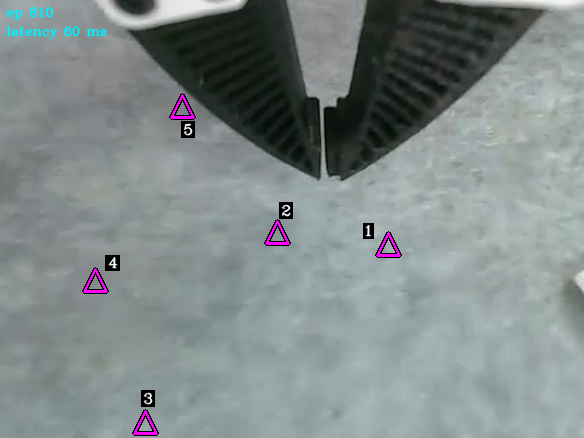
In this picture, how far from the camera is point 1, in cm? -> ~14 centimeters
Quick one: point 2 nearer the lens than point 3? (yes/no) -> no
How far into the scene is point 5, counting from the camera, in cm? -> ~16 centimeters
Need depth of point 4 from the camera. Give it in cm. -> ~14 centimeters
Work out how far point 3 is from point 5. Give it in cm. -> ~9 centimeters
